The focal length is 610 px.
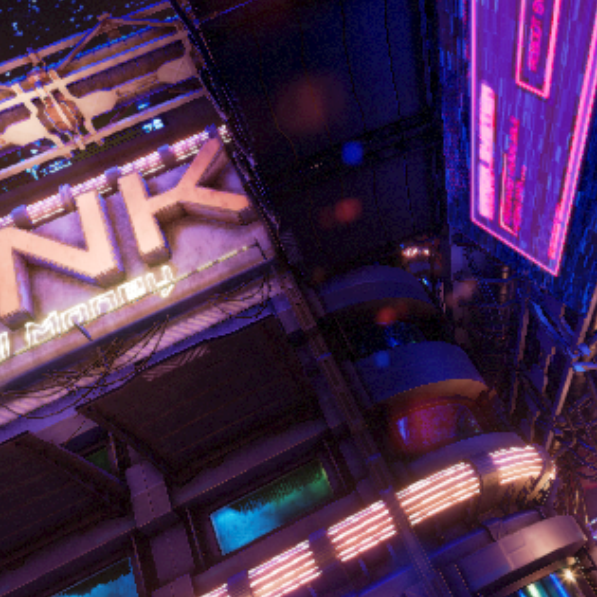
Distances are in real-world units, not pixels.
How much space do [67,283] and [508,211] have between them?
492 inches

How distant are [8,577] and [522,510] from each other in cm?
1218

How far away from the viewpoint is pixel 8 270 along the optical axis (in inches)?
717

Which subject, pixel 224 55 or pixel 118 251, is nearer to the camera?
pixel 224 55

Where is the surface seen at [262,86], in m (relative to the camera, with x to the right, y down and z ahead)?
(-0.64, -4.13, 11.73)

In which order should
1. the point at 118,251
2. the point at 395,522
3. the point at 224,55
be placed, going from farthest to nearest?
1. the point at 118,251
2. the point at 395,522
3. the point at 224,55

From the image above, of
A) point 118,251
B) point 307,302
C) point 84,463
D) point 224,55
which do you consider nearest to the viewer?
point 224,55

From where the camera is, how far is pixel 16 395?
1725 centimetres

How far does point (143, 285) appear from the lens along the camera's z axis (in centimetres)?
1752

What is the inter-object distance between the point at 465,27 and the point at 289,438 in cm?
1018

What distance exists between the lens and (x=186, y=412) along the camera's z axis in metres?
13.9

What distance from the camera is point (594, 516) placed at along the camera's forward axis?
31.8m

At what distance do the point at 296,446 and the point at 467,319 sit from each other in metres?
9.15

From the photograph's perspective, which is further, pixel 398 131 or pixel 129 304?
pixel 129 304

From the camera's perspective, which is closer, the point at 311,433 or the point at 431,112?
the point at 431,112

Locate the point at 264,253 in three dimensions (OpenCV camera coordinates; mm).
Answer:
(-866, -1308, 17222)

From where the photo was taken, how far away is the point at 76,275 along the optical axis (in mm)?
17924

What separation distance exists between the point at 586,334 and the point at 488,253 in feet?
11.1

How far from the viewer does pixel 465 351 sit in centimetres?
1839

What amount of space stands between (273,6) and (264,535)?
11.5 m

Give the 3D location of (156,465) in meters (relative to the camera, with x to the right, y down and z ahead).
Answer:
(-3.09, 3.72, 14.32)

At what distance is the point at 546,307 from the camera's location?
1590 cm

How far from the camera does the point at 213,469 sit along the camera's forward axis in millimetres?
15433
